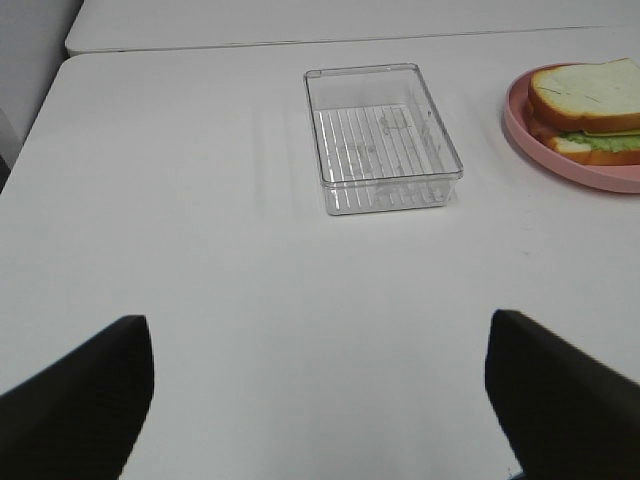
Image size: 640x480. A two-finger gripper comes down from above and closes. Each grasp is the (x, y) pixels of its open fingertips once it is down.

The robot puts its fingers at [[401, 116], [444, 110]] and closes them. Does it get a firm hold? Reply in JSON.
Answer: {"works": true}

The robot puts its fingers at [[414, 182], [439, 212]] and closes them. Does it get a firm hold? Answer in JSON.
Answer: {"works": true}

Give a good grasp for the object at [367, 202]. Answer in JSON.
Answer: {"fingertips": [[404, 128], [450, 123]]}

